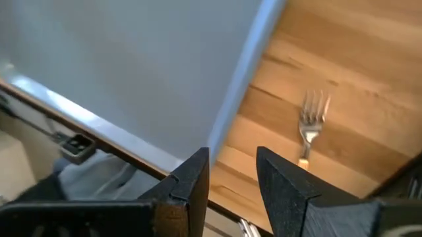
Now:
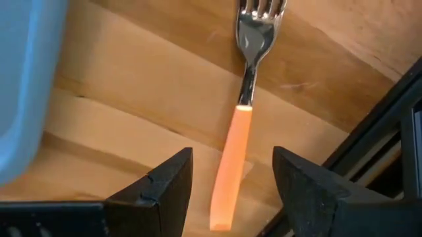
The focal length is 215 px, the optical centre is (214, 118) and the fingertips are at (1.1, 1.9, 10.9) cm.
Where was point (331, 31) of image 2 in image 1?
[356, 129]
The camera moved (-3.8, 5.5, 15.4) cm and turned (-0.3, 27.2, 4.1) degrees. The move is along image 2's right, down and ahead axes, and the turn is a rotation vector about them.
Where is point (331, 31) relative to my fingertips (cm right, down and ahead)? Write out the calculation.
Same point in image 1: (356, 129)
Lens distortion: small
With the camera's turn undone = (356, 129) rotated by (0.3, -27.2, -4.1) degrees = (238, 121)
Shift in x = 238 - 331 = -93 px
Pixels from centre = 238 - 214 = 24 px
Depth = (focal length · move right - pixels from centre · move ahead) / shift = (215 · (-3.8) - 24 · 15.4) / (-93) = (-817 - 369.6) / (-93) = -1186.6 / (-93) = 12.8 cm
Right of the camera = (x - centre x) · depth / focal length = (331 - 214) · 12.8 / 215 = 7.0 cm
Down from the camera = (y - centre y) · depth / focal length = (31 - 118) · 12.8 / 215 = -5.2 cm
From the fingertips = (right, down, depth) - fingertips = (7.0, -5.2, 12.8) - (1.1, 1.9, 10.9) = (5.9, -7.1, 1.9) cm
Would the fingertips close on that exact spot? no
